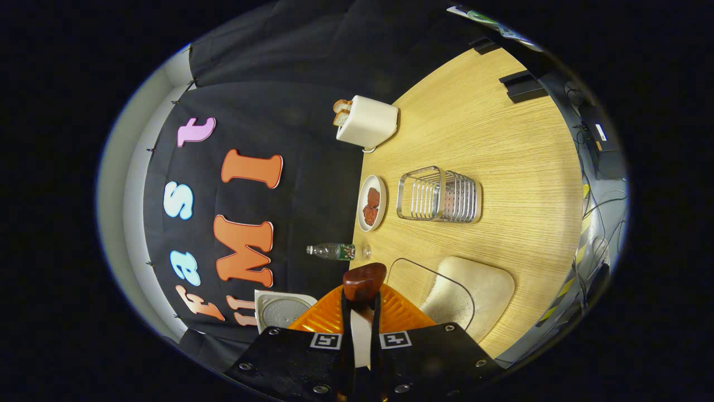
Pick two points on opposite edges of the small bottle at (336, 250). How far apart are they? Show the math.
Real size ≈ 21.7 cm
Opposite edges: (306, 249), (370, 253)
Apparent size = √((370 - 306)² + (253 - 249)²) = 64 px
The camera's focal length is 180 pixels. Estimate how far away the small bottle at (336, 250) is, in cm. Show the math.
Depth = focal length × real size / apparent size = 180 × 21.7 / 64 = 61.0 cm
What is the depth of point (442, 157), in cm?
32.7
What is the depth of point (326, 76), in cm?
64.4
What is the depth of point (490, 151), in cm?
20.7
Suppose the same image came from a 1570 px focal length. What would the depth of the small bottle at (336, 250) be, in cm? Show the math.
Depth = focal length × real size / apparent size = 1570 × 21.7 / 64 = 532.3 cm
